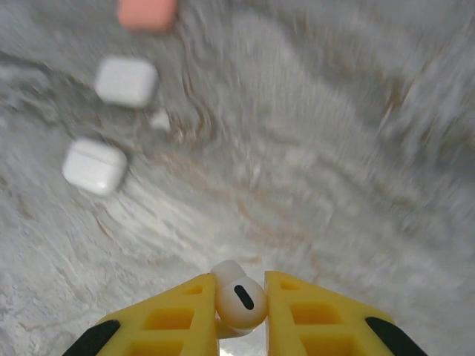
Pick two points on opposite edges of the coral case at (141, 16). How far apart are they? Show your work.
Real span: about 5.9 cm
Opposite edges: (117, 16), (175, 16)
Span in the image = 175 - 117 = 58 px
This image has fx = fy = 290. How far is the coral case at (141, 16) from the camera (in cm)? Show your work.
Distance = focal length * real span / span in the image = 290 * 5.9 / 58 = 29.5 cm
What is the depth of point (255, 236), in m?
0.23
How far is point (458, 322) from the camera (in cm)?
18.4
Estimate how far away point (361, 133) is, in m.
0.22
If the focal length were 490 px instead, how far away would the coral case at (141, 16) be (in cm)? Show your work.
Distance = focal length * real span / span in the image = 490 * 5.9 / 58 = 49.8 cm
